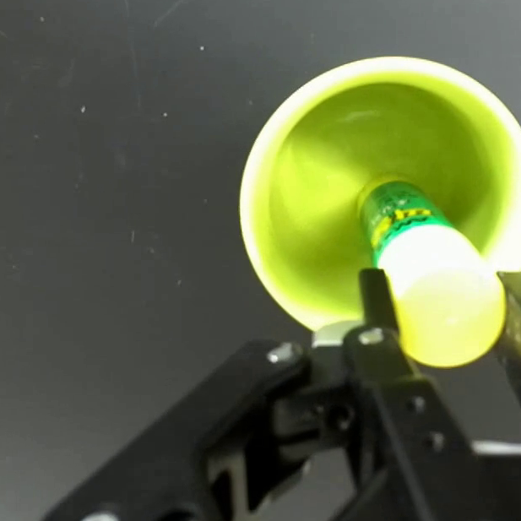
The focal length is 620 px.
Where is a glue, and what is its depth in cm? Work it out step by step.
Location: (444, 283)
Edge pixels: (389, 283), (478, 252)
Apparent size = √((478 − 389)² + (283 − 252)²) = 94 px
Actual size ≈ 2.5 cm
Distance = focal length × actual size / apparent size = 620 × 2.5 / 94 = 16.5 cm
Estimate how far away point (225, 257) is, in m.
0.281
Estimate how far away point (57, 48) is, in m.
0.258
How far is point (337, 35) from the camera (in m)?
0.259
